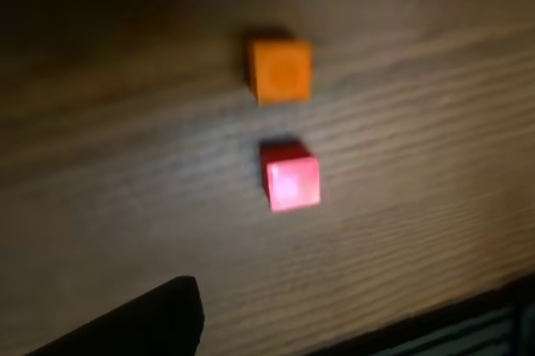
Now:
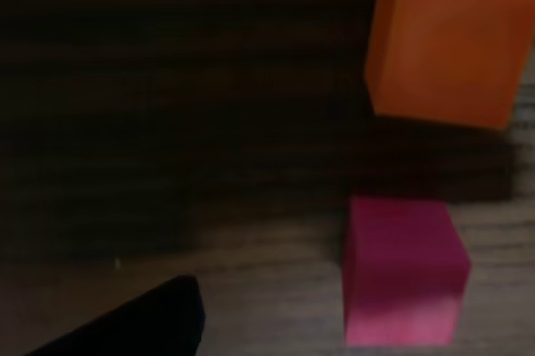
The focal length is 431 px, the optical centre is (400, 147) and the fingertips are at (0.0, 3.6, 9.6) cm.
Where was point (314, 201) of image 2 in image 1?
[242, 147]
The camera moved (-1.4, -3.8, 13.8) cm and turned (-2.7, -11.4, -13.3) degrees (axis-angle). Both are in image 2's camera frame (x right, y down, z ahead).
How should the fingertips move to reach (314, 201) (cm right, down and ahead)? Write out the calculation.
Same point in image 1: (242, 147)
Lens distortion: small
Corrected for the turn = (242, 147) rotated by (2.7, 11.4, 13.3) degrees = (339, 102)
Disparity in y = 102 - 201 = -99 px
Pixels from centre = 102 - 147 = -45 px
Depth = (focal length * move down - pixels from centre * move ahead) / disparity = (431 * (-3.8) - (-45) * 13.8) / (-99) = (-1637.8 - (-621)) / (-99) = -1016.8 / (-99) = 10.3 cm
Right of the camera = (x - centre x) * depth / focal length = (314 - 400) * 10.3 / 431 = -2.1 cm
Down from the camera = (y - centre y) * depth / focal length = (201 - 147) * 10.3 / 431 = 1.3 cm
Offset = (right, down, depth) - fingertips = (-2.1, 1.3, 10.3) - (0.0, 3.6, 9.6) = (-2.1, -2.3, 0.7) cm
Would the fingertips close on that exact spot? maybe
